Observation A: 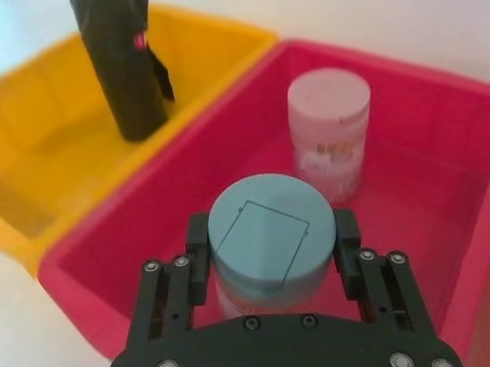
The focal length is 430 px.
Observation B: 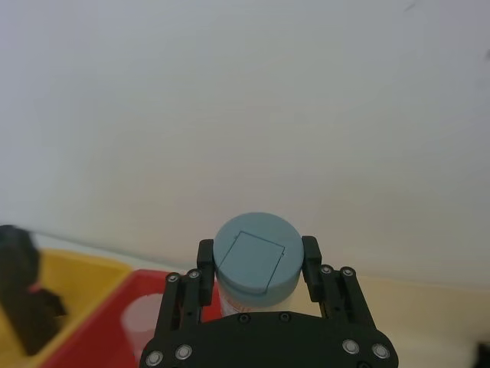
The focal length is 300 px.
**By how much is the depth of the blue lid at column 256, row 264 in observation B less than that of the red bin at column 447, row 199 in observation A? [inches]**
5.4

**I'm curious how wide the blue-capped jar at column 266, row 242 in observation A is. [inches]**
1.8

